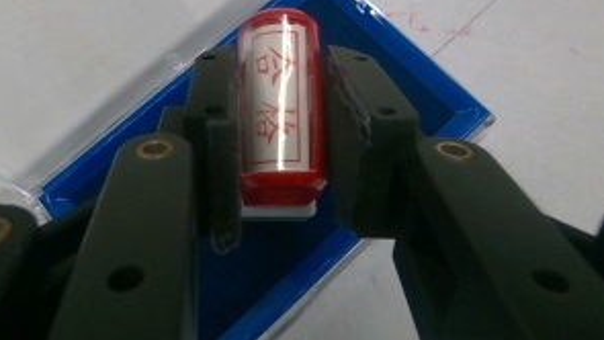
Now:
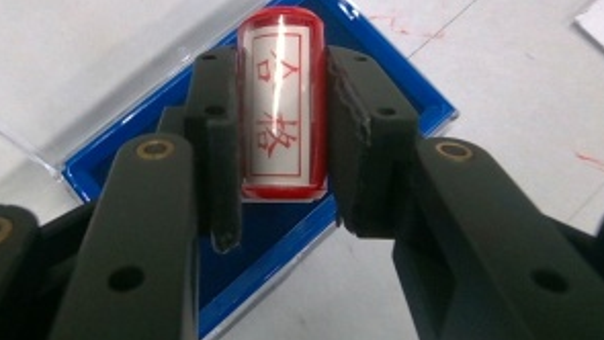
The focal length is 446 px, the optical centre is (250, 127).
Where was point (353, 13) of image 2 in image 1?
[365, 10]
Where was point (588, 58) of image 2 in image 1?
out of view
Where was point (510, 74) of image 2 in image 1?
[552, 72]
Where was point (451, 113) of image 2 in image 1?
[485, 118]
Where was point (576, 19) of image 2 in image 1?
out of view
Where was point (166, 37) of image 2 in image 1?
[159, 46]
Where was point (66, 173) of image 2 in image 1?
[44, 198]
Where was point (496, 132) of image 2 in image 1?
[539, 138]
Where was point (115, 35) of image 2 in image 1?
[103, 46]
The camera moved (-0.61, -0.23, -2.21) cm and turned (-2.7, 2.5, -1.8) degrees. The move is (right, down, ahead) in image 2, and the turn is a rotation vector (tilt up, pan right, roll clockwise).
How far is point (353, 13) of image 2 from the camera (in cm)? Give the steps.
Same point in image 1: (365, 10)
Lens distortion: small
Corrected for the turn = (365, 10) rotated by (2.7, -2.5, 1.8) degrees = (350, -8)
Parallax in y = -8 - 13 = -21 px
Pixels from centre = -8 - 127 = -135 px
Depth = (focal length * move down - pixels from centre * move ahead) / parallax = (446 * (-0.23) - (-135) * (-2.21)) / (-21) = (-102.58 - 298.35) / (-21) = -400.93 / (-21) = 19.1 cm
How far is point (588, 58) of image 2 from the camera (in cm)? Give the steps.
Same point in image 1: out of view, so can't triangulate
Depth: about 19.4 cm
